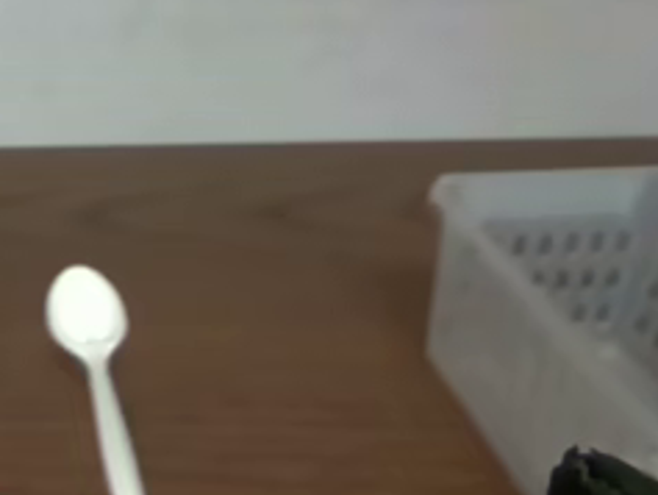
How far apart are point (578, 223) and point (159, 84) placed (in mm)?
278

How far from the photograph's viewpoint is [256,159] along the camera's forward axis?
62.7 cm

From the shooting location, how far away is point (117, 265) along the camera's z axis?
0.49m

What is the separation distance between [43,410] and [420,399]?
170 millimetres

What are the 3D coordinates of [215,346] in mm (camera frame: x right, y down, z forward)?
(-56, 48, 441)

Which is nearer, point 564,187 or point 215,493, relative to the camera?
point 215,493

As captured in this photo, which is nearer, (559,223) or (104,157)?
(559,223)

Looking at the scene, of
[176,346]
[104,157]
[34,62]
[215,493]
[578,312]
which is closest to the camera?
[215,493]

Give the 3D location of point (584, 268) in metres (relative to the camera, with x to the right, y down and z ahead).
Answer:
(0.117, 0.009, 0.470)

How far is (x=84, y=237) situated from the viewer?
50.8cm

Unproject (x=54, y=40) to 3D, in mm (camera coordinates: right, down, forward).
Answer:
(-175, -132, 551)

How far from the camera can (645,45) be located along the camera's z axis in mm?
691

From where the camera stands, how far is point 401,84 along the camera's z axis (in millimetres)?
646

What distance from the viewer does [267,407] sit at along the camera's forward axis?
41.1 cm

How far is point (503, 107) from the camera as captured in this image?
0.68 metres

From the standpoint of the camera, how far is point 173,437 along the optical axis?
38.4cm

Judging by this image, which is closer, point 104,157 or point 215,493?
point 215,493

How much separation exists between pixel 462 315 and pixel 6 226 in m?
0.26

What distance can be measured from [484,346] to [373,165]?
0.26 metres

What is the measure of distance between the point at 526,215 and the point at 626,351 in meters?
0.10

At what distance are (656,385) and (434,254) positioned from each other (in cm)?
13.2

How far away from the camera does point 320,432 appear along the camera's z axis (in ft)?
1.32

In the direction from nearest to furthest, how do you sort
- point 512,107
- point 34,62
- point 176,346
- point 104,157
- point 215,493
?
point 215,493
point 176,346
point 34,62
point 104,157
point 512,107
